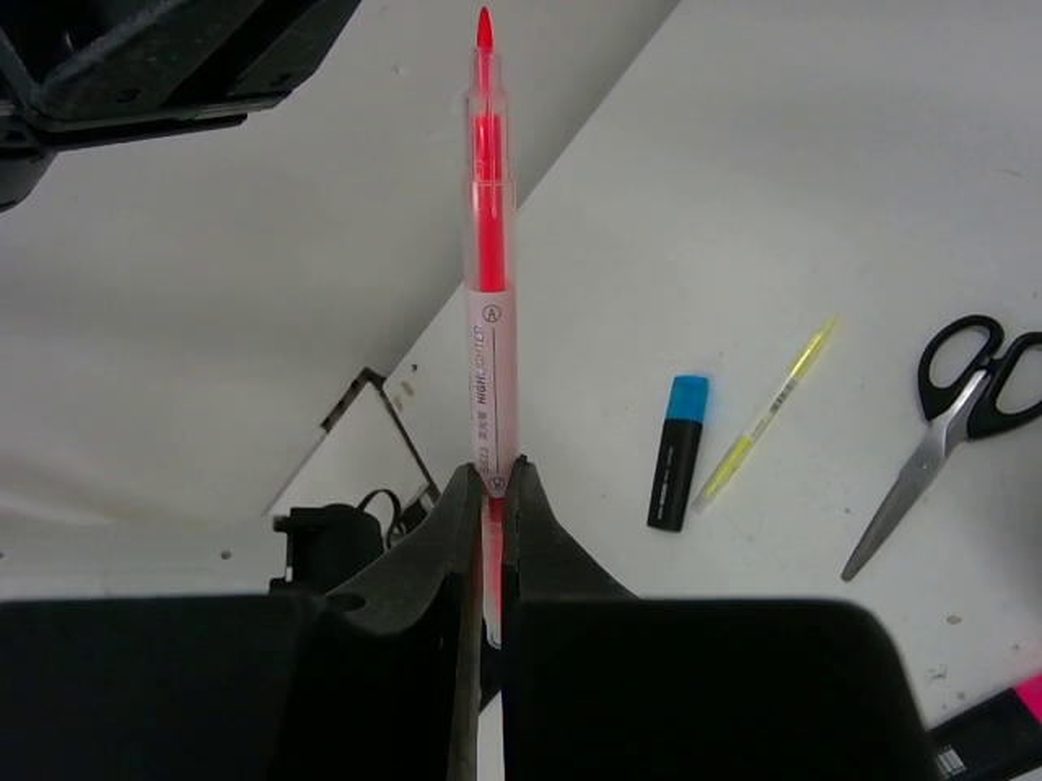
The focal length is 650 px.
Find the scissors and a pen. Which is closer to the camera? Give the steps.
Scissors: at (961, 410), depth: about 32.6 cm
Pen: at (811, 350), depth: about 39.8 cm
Compare the depths: 32.6 < 39.8
Answer: scissors
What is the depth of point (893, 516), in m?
0.332
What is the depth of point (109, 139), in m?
0.131
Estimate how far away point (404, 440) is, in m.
0.649
